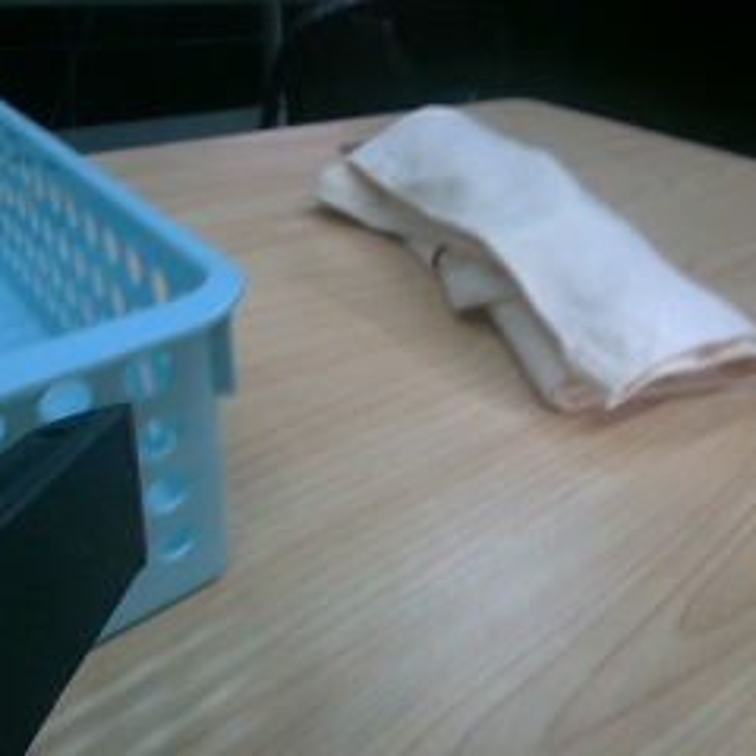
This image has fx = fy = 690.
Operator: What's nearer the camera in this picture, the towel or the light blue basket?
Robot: The light blue basket
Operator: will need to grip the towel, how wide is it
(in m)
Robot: 0.065 meters
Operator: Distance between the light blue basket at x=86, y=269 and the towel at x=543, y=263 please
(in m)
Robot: 0.156 meters
